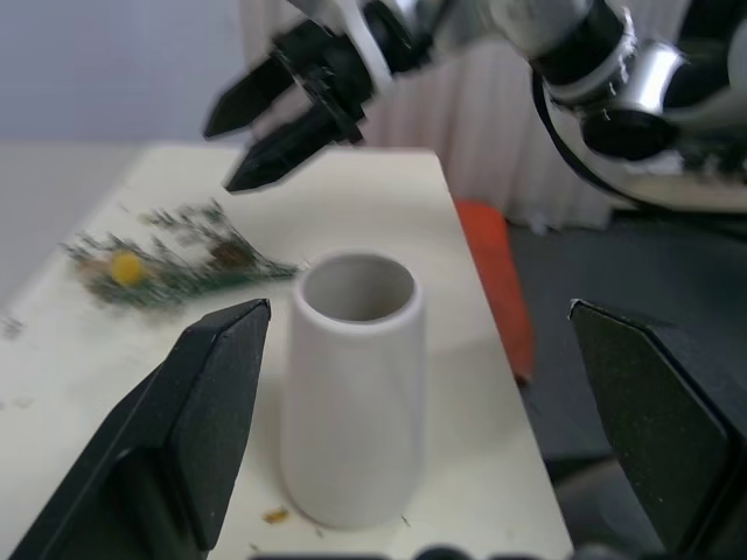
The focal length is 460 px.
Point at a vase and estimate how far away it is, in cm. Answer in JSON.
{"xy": [349, 384], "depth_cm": 18.5}
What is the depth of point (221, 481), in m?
0.07
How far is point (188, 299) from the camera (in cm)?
37.8
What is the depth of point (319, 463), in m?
0.21
